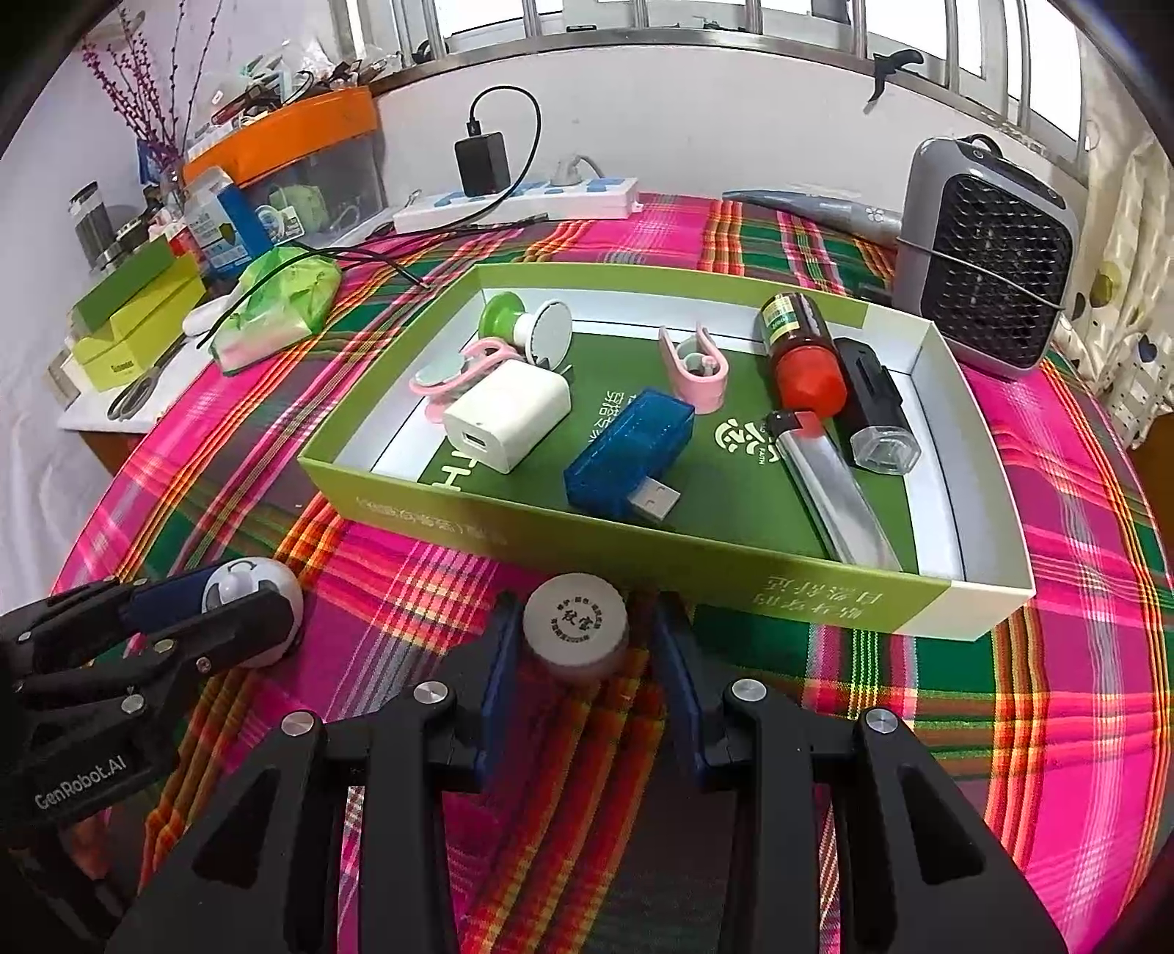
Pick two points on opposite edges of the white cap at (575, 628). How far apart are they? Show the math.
Actual size ≈ 2.8 cm
Endpoints: (575, 572), (575, 680)
Apparent size = 680 - 572 = 108 px
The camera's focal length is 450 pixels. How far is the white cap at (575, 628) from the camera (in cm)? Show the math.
Depth = focal length * actual size / apparent size = 450 * 2.8 / 108 = 11.7 cm
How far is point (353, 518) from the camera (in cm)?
15.5
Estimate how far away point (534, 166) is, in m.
0.49
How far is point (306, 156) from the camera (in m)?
0.35
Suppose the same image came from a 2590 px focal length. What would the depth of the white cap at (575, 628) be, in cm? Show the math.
Depth = focal length * actual size / apparent size = 2590 * 2.8 / 108 = 67.1 cm
